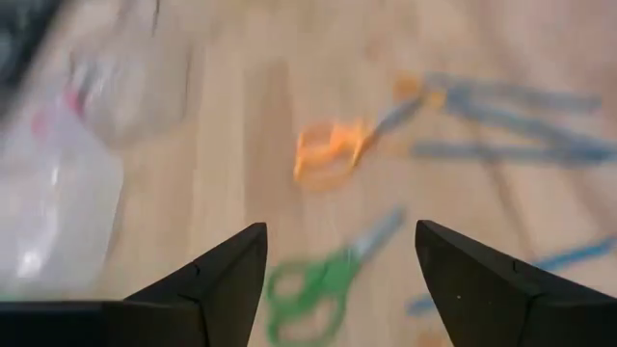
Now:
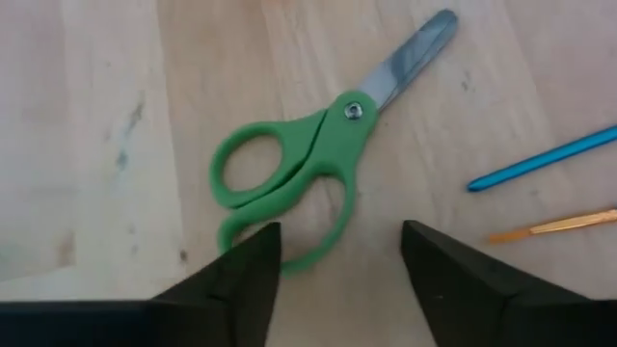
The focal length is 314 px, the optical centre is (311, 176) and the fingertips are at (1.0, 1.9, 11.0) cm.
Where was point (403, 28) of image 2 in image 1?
[380, 211]
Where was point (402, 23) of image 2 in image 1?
[378, 210]
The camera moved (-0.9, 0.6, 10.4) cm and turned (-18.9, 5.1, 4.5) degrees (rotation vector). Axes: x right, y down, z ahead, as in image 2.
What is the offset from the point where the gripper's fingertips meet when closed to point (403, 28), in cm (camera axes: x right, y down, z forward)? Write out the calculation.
Match in image 1: (380, 211)
Lens distortion: small
With the camera's turn undone = (380, 211) rotated by (18.9, -5.1, -4.5) degrees = (350, 102)
Shift in y = 102 - 28 = 74 px
Pixels from centre = 102 - 176 = -74 px
Depth = (focal length * move down - pixels from centre * move ahead) / shift = (314 * 0.6 - (-74) * 10.4) / 74 = (188.4 - (-769.6)) / 74 = 958 / 74 = 12.9 cm
Right of the camera = (x - centre x) * depth / focal length = (403 - 311) * 12.9 / 314 = 3.8 cm
Down from the camera = (y - centre y) * depth / focal length = (28 - 176) * 12.9 / 314 = -6.1 cm
Offset = (right, down, depth) - fingertips = (3.8, -6.1, 12.9) - (1.0, 1.9, 11.0) = (2.8, -8.0, 1.9) cm
Between the fingers? no
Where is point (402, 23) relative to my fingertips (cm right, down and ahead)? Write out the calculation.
Match in image 1: (378, 210)
Lens distortion: small
With the camera's turn undone = (378, 210) rotated by (18.9, -5.1, -4.5) degrees = (348, 101)
Shift in y = 101 - 23 = 78 px
Pixels from centre = 101 - 176 = -75 px
Depth = (focal length * move down - pixels from centre * move ahead) / shift = (314 * 0.6 - (-75) * 10.4) / 78 = (188.4 - (-780)) / 78 = 968.4 / 78 = 12.4 cm
Right of the camera = (x - centre x) * depth / focal length = (402 - 311) * 12.4 / 314 = 3.6 cm
Down from the camera = (y - centre y) * depth / focal length = (23 - 176) * 12.4 / 314 = -6.0 cm
Offset = (right, down, depth) - fingertips = (3.6, -6.0, 12.4) - (1.0, 1.9, 11.0) = (2.6, -7.9, 1.4) cm
Between the fingers? no
